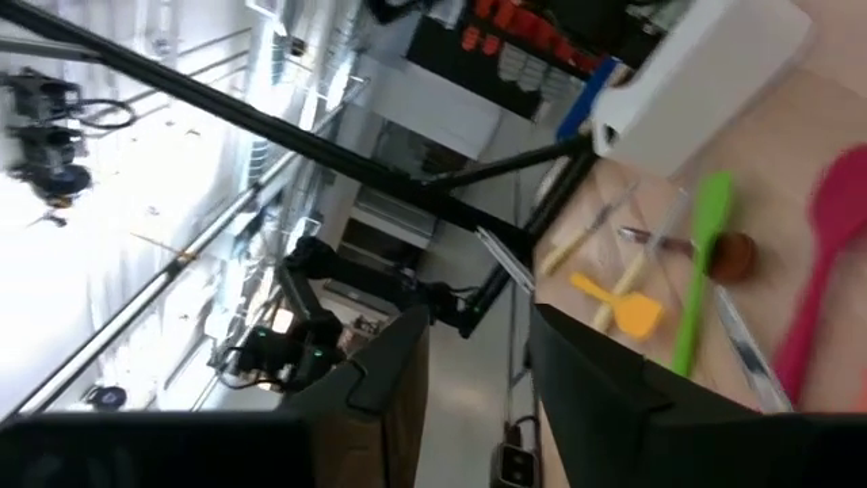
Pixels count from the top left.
Q1. Operator question: is the green spatula at column 714, row 187 to the gripper's left in this view? Yes or no?
A1. no

Q2. Do we move right or left to line up with the cream handle at column 630, row 277?
A2. right

Q3. How far must I push the gripper forward so the fingertips line up with the red spoon at column 837, row 208 (centimeters)?
A3. 16.3

